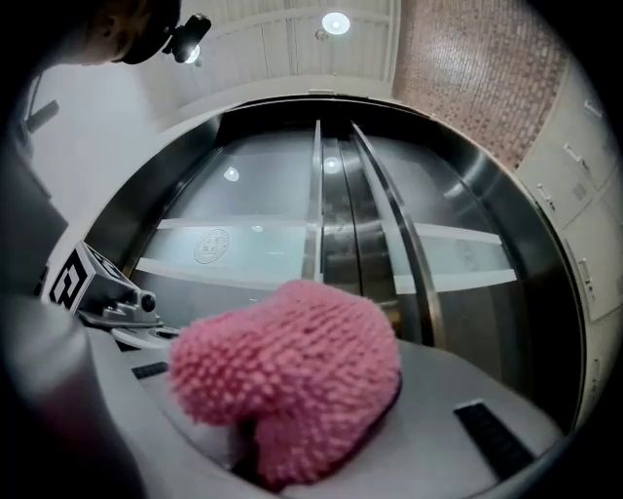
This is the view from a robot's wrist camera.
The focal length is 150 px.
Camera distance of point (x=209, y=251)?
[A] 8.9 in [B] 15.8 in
[B]
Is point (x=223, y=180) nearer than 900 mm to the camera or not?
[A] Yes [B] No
[A]
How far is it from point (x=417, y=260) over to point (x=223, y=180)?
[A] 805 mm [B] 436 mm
[A]
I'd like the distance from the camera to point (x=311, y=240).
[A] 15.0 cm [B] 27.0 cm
[B]
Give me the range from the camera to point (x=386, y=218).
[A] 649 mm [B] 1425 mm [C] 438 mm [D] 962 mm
[C]
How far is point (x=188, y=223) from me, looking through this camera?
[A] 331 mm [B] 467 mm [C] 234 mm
[B]
